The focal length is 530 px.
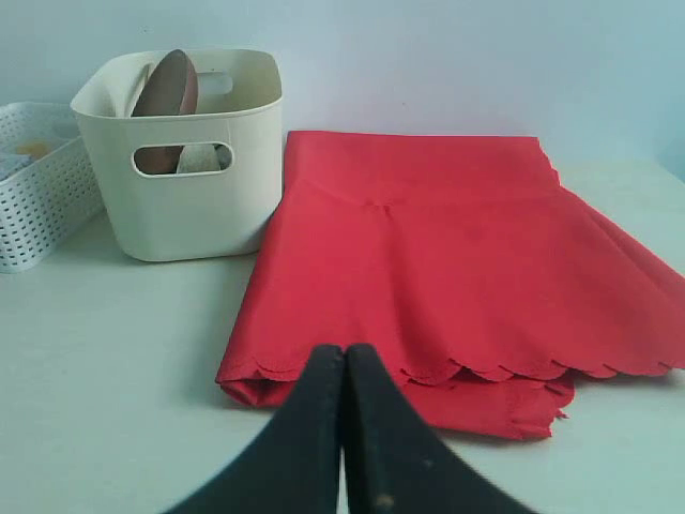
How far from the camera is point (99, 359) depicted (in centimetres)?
38.2

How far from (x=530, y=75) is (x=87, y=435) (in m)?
0.585

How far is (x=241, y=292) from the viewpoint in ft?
1.483

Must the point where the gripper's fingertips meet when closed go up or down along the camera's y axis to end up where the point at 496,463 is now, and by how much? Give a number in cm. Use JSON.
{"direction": "down", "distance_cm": 10.0}

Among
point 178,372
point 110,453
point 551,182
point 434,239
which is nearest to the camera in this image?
point 110,453

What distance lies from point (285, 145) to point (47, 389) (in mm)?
401

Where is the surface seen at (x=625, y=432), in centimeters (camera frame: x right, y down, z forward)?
(17.9, 12.3, 33.3)

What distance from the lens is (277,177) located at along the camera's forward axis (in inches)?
18.71

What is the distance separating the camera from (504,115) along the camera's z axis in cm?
66.3

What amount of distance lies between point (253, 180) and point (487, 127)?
0.354 metres

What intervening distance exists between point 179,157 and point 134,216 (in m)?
0.066

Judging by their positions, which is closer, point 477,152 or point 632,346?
point 632,346

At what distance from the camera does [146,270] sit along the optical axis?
47.9 centimetres

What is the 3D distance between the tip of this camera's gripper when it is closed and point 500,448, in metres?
0.242

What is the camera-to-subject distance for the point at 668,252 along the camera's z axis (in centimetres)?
50.6

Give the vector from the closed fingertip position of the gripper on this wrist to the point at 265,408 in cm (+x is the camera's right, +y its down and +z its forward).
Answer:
(-4.9, 7.8, 22.2)

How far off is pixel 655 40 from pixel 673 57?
0.034 metres

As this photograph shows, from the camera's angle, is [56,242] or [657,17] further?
[657,17]

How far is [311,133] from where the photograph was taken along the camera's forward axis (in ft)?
2.181

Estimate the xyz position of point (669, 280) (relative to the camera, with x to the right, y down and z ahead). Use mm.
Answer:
(268, 36, 433)

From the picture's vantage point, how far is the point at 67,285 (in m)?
0.461

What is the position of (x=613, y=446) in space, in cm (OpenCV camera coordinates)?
(16.7, 12.8, 32.4)

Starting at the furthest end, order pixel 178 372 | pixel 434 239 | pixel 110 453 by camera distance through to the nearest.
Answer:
pixel 434 239
pixel 178 372
pixel 110 453

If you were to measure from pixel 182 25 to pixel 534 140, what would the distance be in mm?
444

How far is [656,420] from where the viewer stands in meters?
0.342

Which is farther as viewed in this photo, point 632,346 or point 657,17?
point 657,17

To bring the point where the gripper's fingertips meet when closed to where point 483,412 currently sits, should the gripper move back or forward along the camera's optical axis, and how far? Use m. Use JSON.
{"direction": "forward", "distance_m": 0.212}
